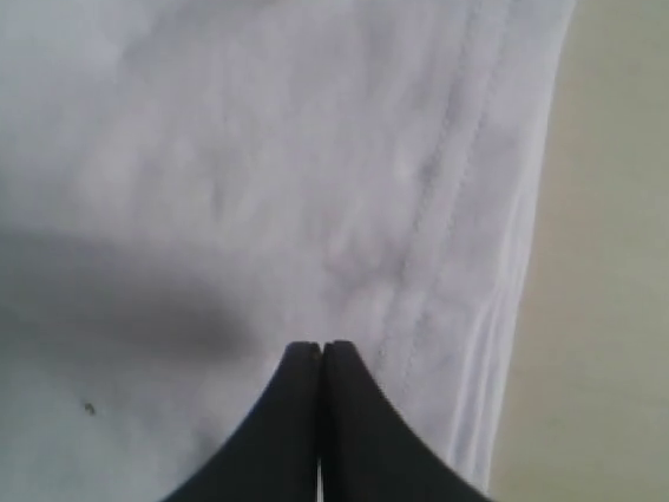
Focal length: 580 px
Distance (the shirt seen at column 204, row 129, point column 40, row 346):
6.9 cm
viewer distance to the shirt seen at column 204, row 129:
13.3 cm
point column 263, row 273 distance from viewpoint:
14.4 cm
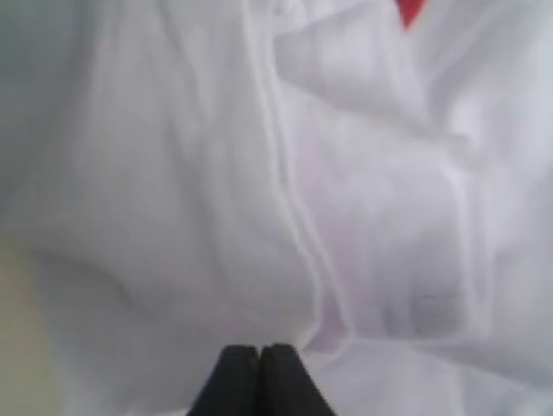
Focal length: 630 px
Distance (point column 249, row 361, point column 28, row 366):
12.2 cm
viewer distance to point column 249, row 361:
10.7 cm
point column 28, row 366 distance from viewpoint:
20.0 cm
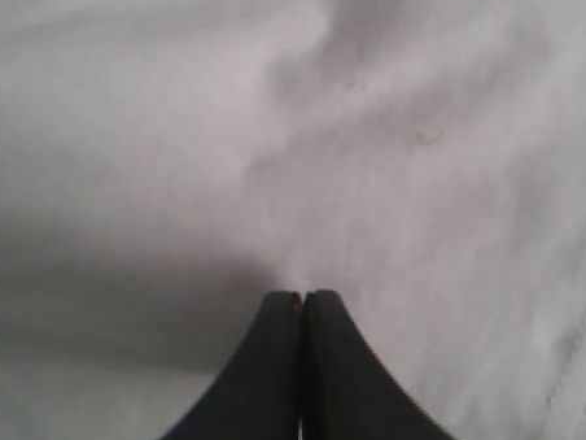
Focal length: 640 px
Distance (point column 450, row 217, the T-shirt seen at column 406, row 70):
3.4 cm
viewer distance to the T-shirt seen at column 406, row 70:
13.4 cm
point column 79, row 5 distance from viewpoint:
12.8 cm
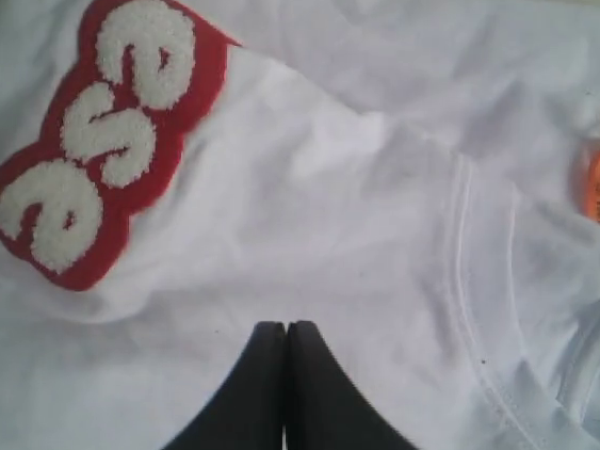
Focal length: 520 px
Distance (point column 279, row 58, point column 441, row 211):
9.9 cm
viewer distance to point column 270, row 349:
10.1 cm
point column 175, row 317 distance from viewpoint:
23.8 cm
